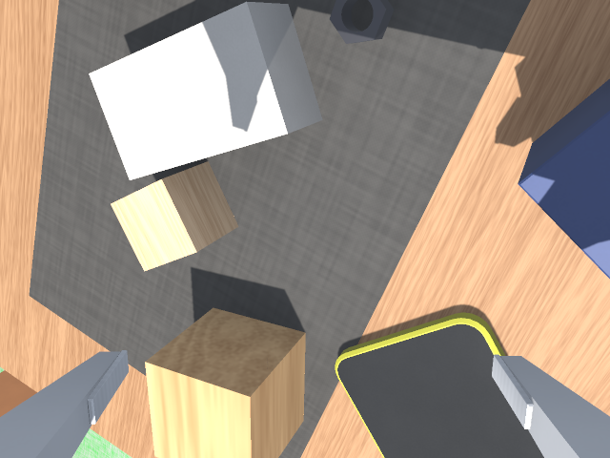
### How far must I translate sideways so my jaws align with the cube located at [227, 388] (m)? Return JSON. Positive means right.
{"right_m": -0.035}

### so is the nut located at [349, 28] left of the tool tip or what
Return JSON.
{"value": false}

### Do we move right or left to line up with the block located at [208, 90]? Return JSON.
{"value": "left"}

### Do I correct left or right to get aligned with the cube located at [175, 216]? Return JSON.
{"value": "left"}

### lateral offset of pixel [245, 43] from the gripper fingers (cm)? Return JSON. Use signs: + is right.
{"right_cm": -2.4}

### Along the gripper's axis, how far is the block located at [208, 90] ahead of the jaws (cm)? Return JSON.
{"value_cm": 9.5}

